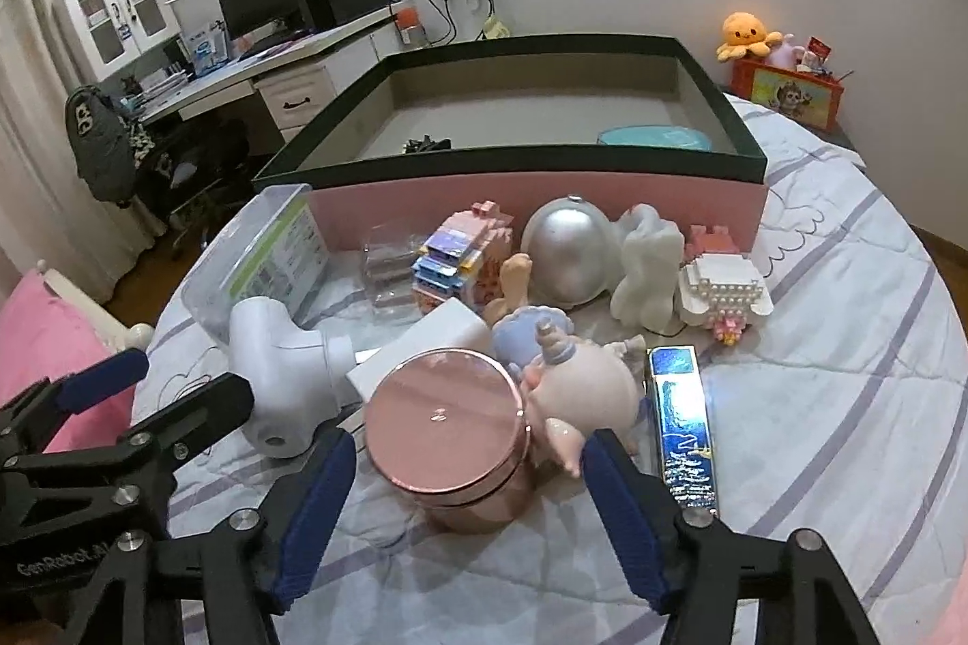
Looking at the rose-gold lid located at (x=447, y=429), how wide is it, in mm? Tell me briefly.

The real-world width of the rose-gold lid located at (x=447, y=429) is close to 43 millimeters.

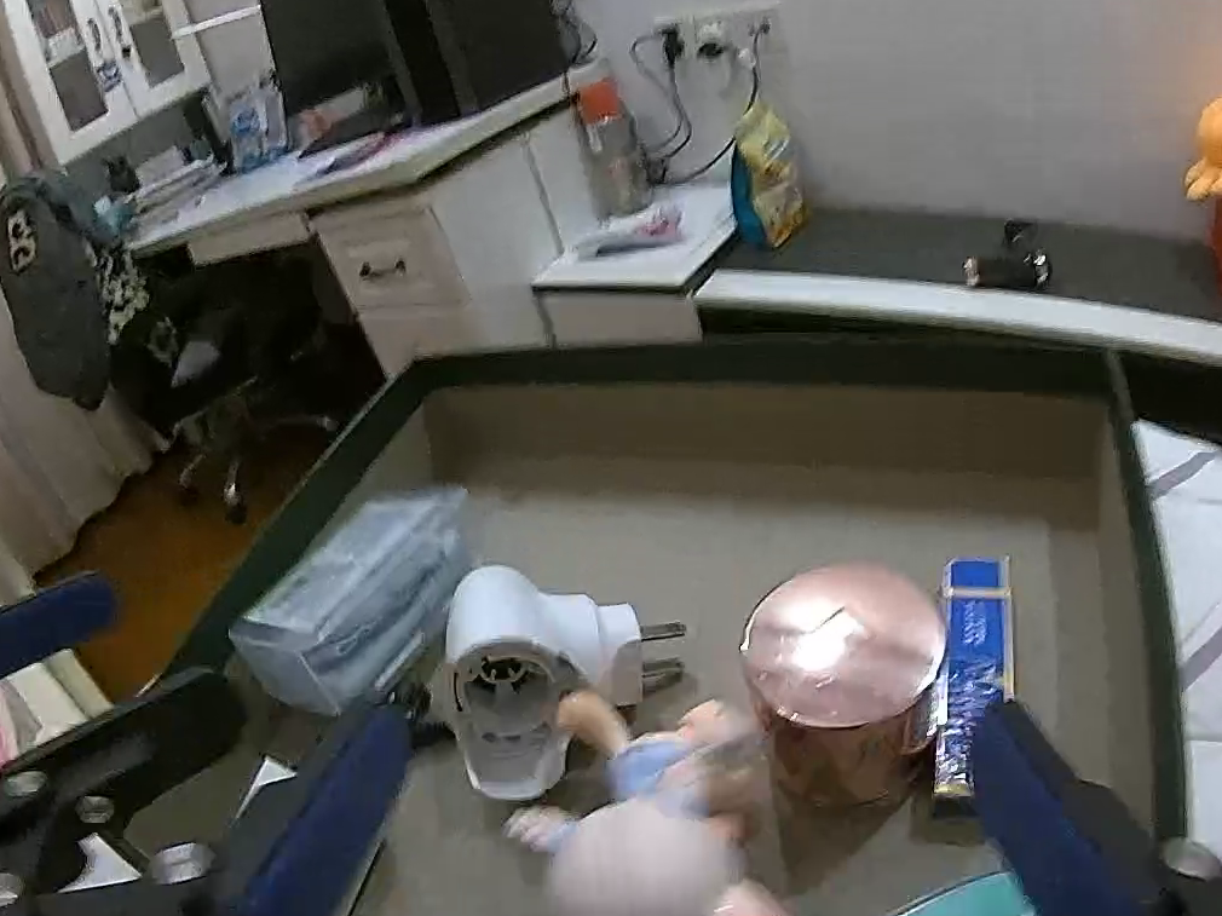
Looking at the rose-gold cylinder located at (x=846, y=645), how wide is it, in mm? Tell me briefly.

The real-world width of the rose-gold cylinder located at (x=846, y=645) is close to 39 millimeters.

